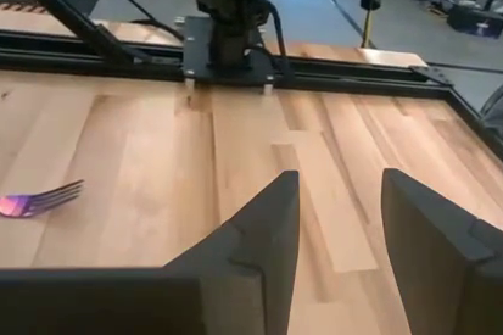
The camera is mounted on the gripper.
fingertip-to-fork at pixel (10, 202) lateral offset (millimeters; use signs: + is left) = +255
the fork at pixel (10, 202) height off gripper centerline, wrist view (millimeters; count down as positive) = +123
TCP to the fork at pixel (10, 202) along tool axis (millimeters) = 182
